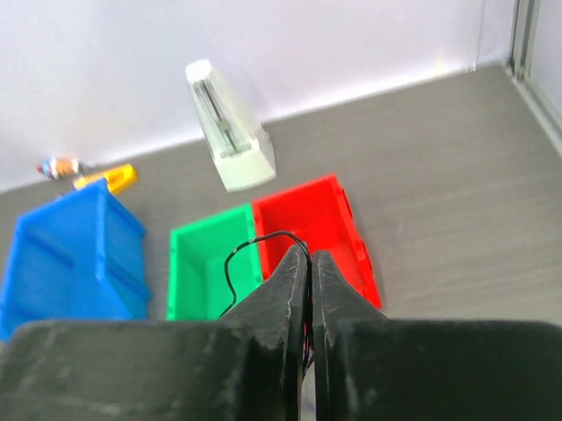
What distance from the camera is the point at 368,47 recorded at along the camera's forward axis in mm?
686

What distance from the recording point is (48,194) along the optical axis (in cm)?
88.2

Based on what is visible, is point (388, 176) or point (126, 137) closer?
point (388, 176)

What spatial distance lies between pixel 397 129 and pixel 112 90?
531 millimetres

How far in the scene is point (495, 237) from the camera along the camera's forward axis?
474 mm

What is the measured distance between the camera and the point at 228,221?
55.1 cm

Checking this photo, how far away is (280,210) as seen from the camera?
1.790 ft

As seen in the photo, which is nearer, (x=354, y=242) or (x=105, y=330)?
(x=105, y=330)

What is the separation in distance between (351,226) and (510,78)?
1.384ft

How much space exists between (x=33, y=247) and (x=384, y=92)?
63.8 cm

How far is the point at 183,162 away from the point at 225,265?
29.7 centimetres

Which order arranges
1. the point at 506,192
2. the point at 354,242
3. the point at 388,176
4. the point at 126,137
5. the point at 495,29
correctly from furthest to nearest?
the point at 126,137
the point at 495,29
the point at 388,176
the point at 506,192
the point at 354,242

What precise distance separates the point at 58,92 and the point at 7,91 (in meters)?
0.092

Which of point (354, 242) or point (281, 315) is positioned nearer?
point (281, 315)

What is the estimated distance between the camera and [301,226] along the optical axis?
22.52 inches

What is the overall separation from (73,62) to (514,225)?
0.760 meters

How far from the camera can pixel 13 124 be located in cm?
83.5

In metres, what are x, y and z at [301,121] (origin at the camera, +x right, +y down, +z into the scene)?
(0.039, -0.167, 0.748)

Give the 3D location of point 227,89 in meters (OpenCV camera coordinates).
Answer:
(-0.079, -0.185, 0.611)

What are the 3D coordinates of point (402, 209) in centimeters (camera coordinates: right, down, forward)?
(17.3, -0.1, 54.8)

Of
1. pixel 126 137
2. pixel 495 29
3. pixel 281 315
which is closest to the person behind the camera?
pixel 281 315

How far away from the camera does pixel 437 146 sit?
59.7 cm

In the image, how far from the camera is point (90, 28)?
0.682m
